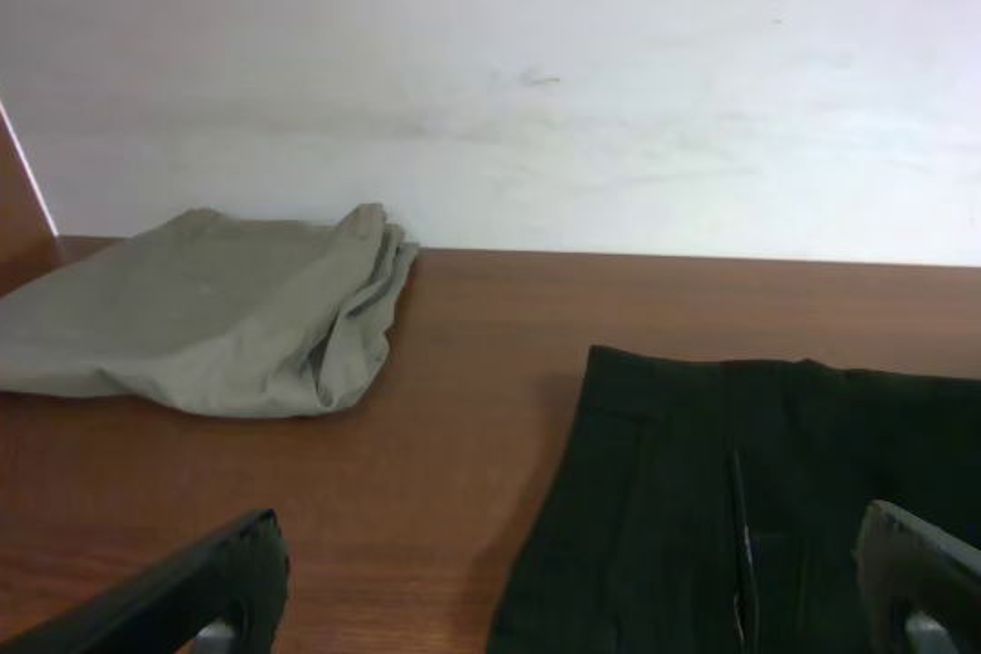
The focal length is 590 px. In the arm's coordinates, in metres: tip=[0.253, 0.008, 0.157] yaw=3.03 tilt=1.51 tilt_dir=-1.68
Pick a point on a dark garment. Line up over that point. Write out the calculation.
Dark garment: at (733, 456)
Spot straight below the gripper: below the picture
Offset right in the picture ≈ 0.101 m
Offset up in the picture ≈ 0.209 m
Picture right, in the arm's axes = (cos(yaw), sin(yaw)) = (cos(3.03), sin(3.03)) = (-0.994, 0.111)
Picture up, in the arm's axes = (-sin(yaw), cos(yaw)) = (-0.111, -0.994)
Move = offset right × picture right + offset up × picture up = 0.101 × (-0.994, 0.111) + 0.209 × (-0.111, -0.994) = (-0.124, -0.197) m
New position = tip + move = (0.253, 0.008) + (-0.124, -0.197) = (0.129, -0.189) m
Length of the move = √((-0.124)² + (-0.197)²) = 0.233 m
Already lined up (within 0.02 m)? 0.233 ≥ 0.02, so no
